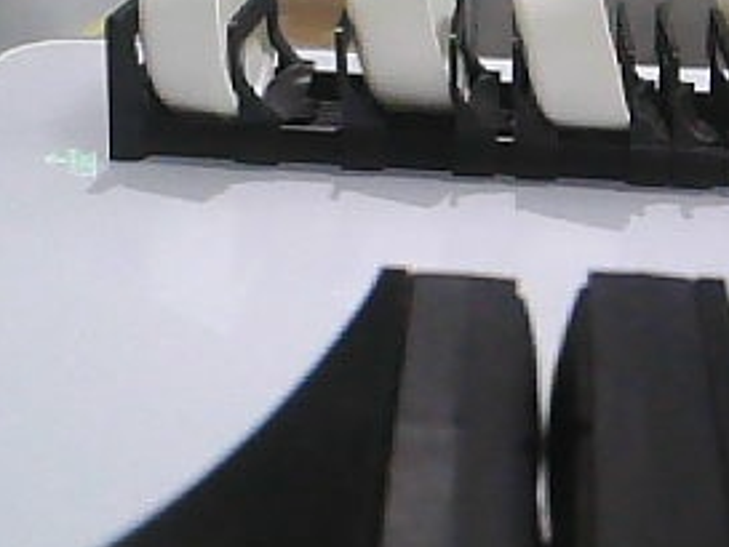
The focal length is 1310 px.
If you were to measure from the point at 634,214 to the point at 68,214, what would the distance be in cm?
28.1

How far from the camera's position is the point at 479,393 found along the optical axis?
0.124 meters

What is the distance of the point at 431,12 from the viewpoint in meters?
0.688

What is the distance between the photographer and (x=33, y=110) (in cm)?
80.1

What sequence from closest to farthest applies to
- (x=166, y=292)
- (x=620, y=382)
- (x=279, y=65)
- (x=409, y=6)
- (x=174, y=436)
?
(x=620, y=382), (x=174, y=436), (x=166, y=292), (x=409, y=6), (x=279, y=65)

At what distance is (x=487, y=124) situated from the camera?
70.7cm

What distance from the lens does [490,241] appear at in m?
0.638

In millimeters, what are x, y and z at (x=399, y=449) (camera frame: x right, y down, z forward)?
(3, 15, 115)

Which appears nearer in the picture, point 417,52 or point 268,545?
point 268,545

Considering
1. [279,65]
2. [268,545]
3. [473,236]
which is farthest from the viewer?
[279,65]

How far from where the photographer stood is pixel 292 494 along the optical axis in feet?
0.350

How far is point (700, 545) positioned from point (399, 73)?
0.616 metres

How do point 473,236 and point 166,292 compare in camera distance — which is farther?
point 473,236

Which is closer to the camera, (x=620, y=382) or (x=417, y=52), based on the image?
(x=620, y=382)

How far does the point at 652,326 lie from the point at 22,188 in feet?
1.967

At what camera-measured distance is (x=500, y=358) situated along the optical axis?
130 mm

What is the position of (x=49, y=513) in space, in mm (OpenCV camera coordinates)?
(-99, 75, 459)

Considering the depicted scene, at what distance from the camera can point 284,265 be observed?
0.619 m

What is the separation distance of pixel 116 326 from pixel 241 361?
0.201 feet

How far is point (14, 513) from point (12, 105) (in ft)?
1.327

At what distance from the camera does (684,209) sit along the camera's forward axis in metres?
0.673

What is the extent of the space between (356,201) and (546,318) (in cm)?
15.2

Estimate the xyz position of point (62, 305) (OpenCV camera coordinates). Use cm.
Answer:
(-12.5, 1.1, 58.6)
